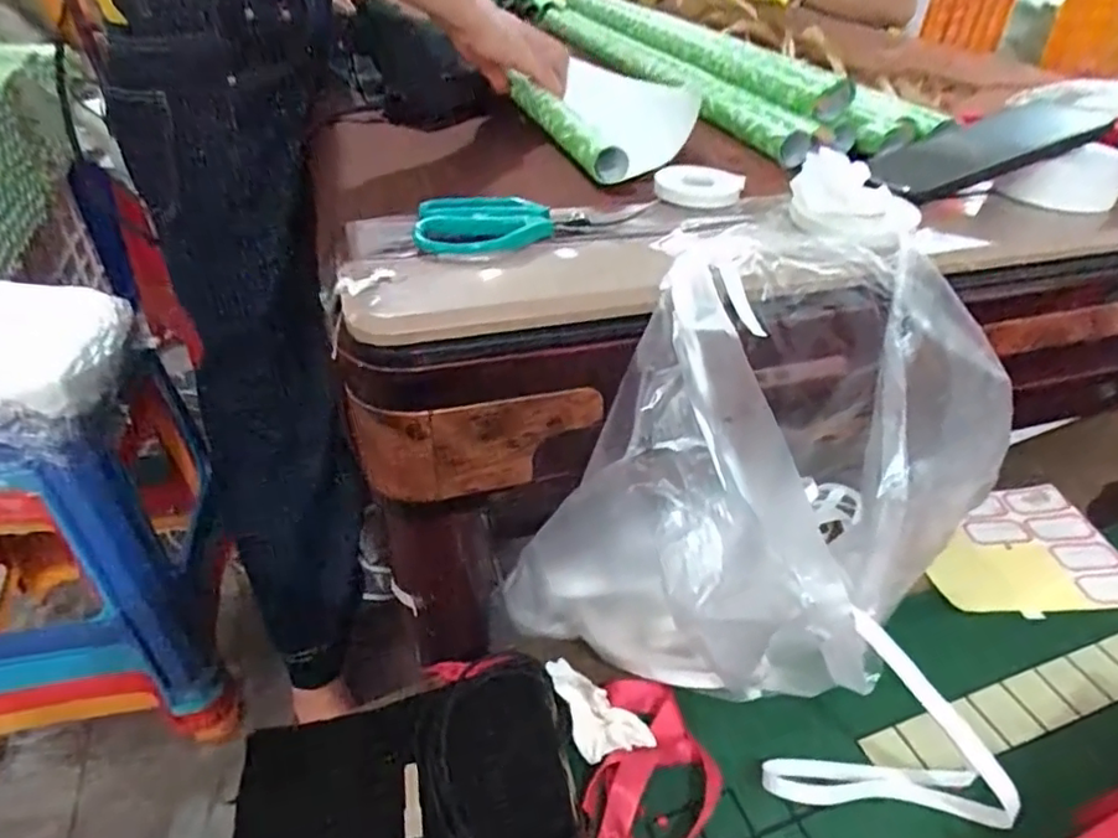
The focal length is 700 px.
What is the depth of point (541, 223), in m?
0.425
